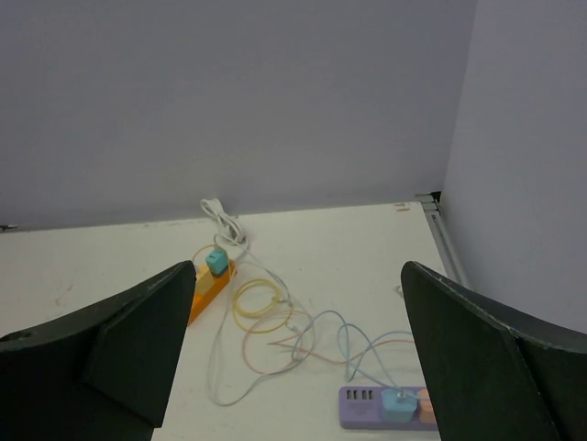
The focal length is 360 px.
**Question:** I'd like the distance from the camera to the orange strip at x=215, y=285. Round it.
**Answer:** 70 cm

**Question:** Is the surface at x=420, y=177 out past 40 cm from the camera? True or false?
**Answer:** true

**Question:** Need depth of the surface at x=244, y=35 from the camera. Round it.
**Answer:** 65 cm

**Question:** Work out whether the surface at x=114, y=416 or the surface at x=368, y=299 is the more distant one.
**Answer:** the surface at x=368, y=299

